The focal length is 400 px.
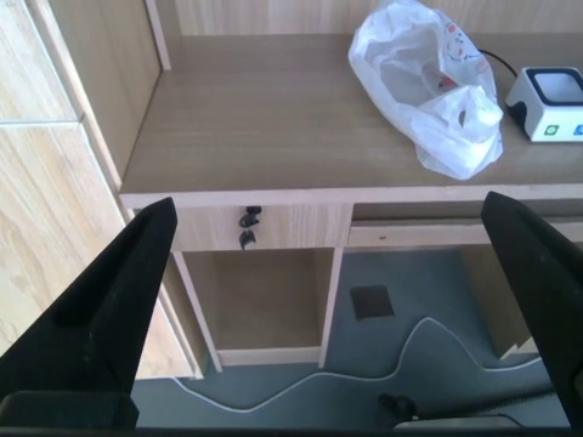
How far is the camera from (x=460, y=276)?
1247mm

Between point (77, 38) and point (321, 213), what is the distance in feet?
1.220

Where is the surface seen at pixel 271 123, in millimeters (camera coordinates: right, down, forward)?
(-32, -151, 646)

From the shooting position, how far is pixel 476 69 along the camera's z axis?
63.4cm

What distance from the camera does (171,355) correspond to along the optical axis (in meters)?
0.887

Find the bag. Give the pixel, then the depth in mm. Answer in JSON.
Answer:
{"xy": [429, 79], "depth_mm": 723}

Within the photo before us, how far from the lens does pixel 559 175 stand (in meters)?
0.583

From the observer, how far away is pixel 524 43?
847 mm

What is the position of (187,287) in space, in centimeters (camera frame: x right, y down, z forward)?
(-19.4, 12.8, 74.9)

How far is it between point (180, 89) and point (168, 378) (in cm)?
73.7

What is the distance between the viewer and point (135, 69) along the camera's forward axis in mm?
614

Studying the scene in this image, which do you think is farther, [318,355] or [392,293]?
[392,293]

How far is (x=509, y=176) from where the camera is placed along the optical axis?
579mm

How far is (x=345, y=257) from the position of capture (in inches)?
50.52

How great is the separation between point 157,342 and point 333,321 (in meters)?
0.511

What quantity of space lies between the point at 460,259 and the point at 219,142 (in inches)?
38.13

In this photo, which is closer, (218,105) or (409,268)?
(218,105)

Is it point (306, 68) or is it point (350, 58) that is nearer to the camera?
point (350, 58)
